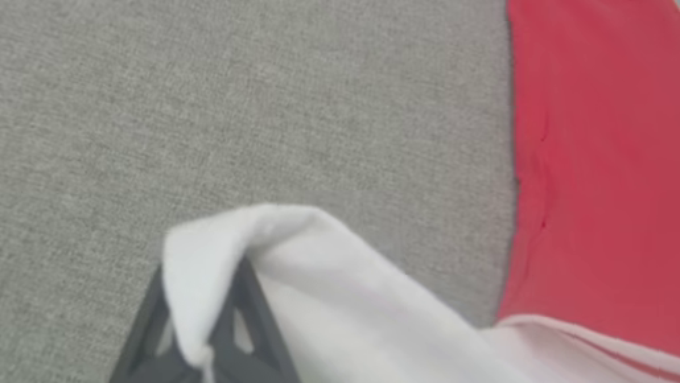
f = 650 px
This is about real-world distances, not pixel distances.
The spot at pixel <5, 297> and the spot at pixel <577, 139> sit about 8.0in from each other.
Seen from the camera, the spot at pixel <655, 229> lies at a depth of 9.3in.
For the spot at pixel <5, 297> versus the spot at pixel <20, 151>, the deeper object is the spot at pixel <20, 151>.
